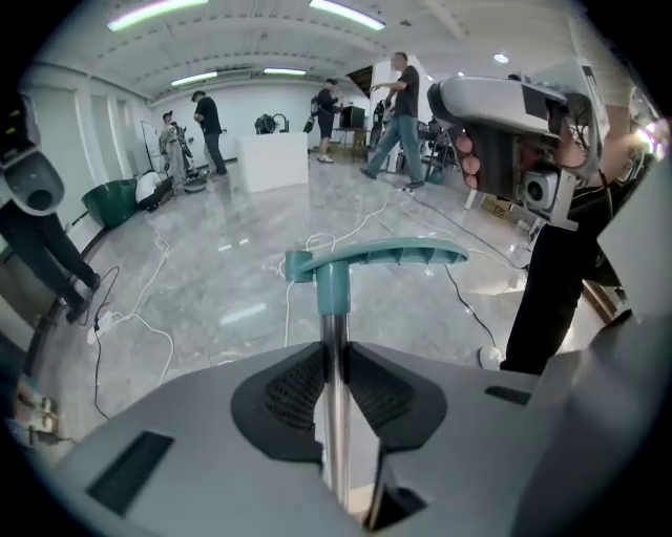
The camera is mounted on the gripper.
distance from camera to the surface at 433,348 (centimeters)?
about 47.9 centimeters
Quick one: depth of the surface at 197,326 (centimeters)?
about 47.5 centimeters
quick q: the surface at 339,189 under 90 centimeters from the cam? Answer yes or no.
no
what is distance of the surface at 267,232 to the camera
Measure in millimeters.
about 945 millimeters
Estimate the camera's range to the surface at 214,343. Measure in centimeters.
about 44.4 centimeters
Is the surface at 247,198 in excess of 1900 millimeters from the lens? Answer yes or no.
no
